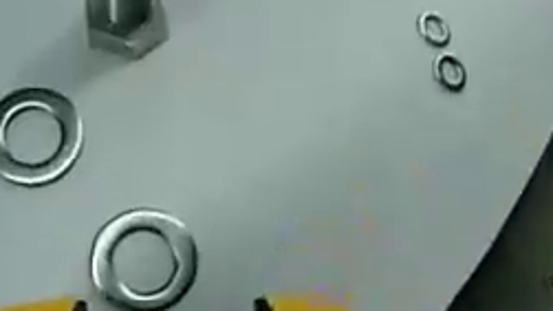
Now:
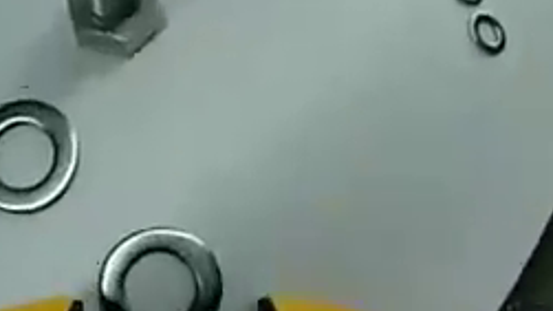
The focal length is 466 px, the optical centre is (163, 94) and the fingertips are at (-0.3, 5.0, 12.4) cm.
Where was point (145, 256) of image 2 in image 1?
[132, 233]
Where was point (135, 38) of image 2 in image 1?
[141, 45]
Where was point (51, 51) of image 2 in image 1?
[66, 48]
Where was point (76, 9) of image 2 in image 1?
[92, 13]
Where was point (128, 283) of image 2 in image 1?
[116, 256]
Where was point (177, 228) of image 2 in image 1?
[162, 211]
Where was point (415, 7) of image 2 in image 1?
[389, 46]
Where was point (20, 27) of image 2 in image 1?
[39, 26]
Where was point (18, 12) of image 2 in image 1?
[35, 12]
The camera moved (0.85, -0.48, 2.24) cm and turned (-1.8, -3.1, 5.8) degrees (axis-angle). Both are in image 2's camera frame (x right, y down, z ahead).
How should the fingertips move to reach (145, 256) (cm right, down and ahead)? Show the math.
Same point in image 1: (132, 233)
Lens distortion: small
Corrected for the turn = (132, 233) rotated by (1.8, 3.1, -5.8) degrees = (171, 218)
Shift in y = 218 − 256 = -38 px
Pixels from centre = 218 − 94 = 124 px
Depth = (focal length × move down − pixels from centre × move ahead) ÷ shift = (466 × (-0.48) − 124 × 2.24) ÷ (-38) = (-223.68 − 277.76) ÷ (-38) = -501.44 ÷ (-38) = 13.2 cm
Right of the camera ≈ -0.5 cm
Down from the camera ≈ 4.8 cm
Offset = (right, down, depth) − fingertips = (-0.5, 4.8, 13.2) − (-0.3, 5.0, 12.4) = (-0.2, -0.2, 0.8) cm
Between the fingers? maybe
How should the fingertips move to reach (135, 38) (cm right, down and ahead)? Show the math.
Same point in image 1: (141, 45)
Lens distortion: small
Corrected for the turn = (141, 45) rotated by (1.8, 3.1, -5.8) degrees = (161, 31)
Shift in x = 161 − 135 = 26 px
Pixels from centre = 161 − 163 = -2 px
Depth = (focal length × move right − pixels from centre × move ahead) ÷ shift = (466 × 0.85 − (-2) × 2.24) ÷ 26 = (396.1 − (-4.48)) ÷ 26 = 400.58 ÷ 26 = 15.4 cm
Right of the camera = (x − centre x) × depth ÷ focal length = (135 − 163) × 15.4 ÷ 466 = -0.9 cm
Down from the camera = (y − centre y) × depth ÷ focal length = (38 − 94) × 15.4 ÷ 466 = -1.9 cm
Offset = (right, down, depth) − fingertips = (-0.9, -1.9, 15.4) − (-0.3, 5.0, 12.4) = (-0.6, -6.9, 3.0) cm
Between the fingers? no
